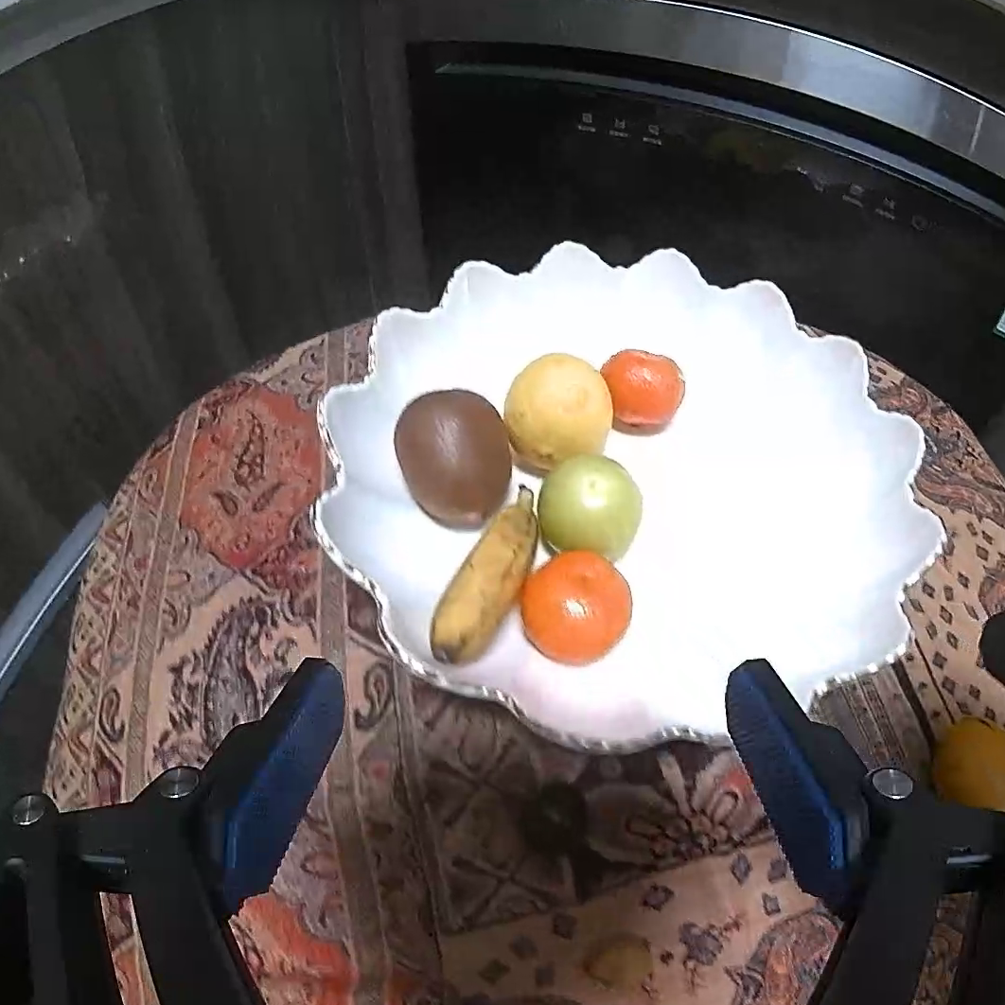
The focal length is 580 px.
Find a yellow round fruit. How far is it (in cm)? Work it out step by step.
Position in the image: (559, 413)
Edge pixels: (506, 427), (609, 390)
Size in pixels = √((609 - 506)² + (427 - 390)²) = 109 px
Actual size ≈ 5.2 cm
Distance = focal length · actual size / size in pixels = 580 · 5.2 / 109 = 27.7 cm
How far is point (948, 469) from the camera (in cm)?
31.9
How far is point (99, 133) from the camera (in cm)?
23.0
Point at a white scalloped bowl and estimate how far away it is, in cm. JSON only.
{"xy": [785, 537], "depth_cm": 28.0}
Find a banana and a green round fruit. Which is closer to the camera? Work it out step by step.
Banana: at (481, 596), depth ≈ 21.7 cm
Green round fruit: at (590, 502), depth ≈ 24.5 cm
Depths: 21.7 < 24.5
Answer: banana
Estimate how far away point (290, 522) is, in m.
0.291
